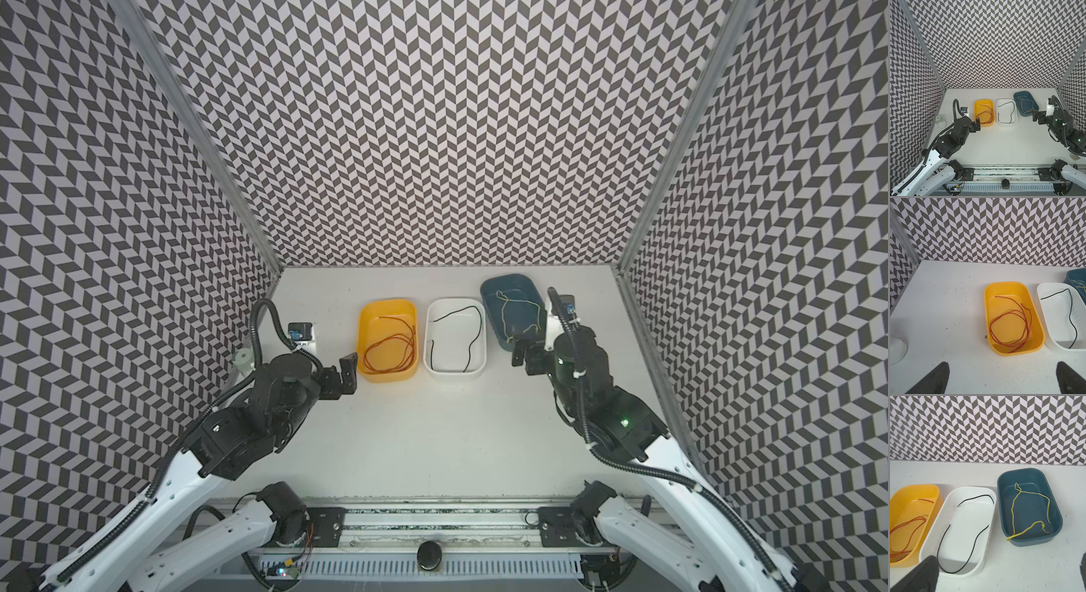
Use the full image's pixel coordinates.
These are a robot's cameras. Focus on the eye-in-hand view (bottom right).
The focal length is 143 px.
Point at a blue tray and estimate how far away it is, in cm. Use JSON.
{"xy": [1061, 521], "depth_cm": 40.2}
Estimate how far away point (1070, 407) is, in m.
0.47
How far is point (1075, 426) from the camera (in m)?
0.51
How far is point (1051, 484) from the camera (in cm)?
57.4
